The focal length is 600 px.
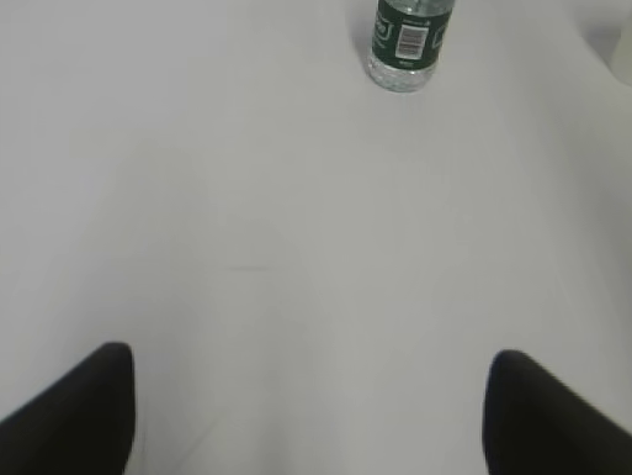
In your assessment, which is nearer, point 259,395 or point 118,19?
point 259,395

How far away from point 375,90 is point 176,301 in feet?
0.849

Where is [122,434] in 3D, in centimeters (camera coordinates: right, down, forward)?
(-3.5, 3.6, 11.3)

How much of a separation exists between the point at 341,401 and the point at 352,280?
0.083m

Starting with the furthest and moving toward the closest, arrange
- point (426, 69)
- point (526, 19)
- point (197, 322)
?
point (526, 19) → point (426, 69) → point (197, 322)

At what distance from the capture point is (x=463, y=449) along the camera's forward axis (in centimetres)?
33.9

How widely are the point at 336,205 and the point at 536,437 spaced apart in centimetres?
34.3

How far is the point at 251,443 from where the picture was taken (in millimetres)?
331

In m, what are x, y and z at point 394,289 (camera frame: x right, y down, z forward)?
(0.051, 0.034, 0.398)

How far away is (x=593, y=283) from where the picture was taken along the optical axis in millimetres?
414

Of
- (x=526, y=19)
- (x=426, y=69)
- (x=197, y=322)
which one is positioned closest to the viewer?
(x=197, y=322)

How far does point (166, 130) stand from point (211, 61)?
9.4 centimetres

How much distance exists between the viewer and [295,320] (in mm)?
378

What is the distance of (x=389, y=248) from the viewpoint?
418 millimetres

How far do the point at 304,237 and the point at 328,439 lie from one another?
0.138 m

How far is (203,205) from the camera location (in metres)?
0.427

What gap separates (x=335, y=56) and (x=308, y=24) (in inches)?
2.12

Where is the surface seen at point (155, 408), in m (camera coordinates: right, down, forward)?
(-0.088, 0.094, 0.337)

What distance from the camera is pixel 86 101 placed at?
0.481 meters

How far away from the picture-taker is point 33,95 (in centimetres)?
48.0

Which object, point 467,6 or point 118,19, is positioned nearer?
point 118,19

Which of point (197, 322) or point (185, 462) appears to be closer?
point (185, 462)

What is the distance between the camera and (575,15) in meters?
0.620
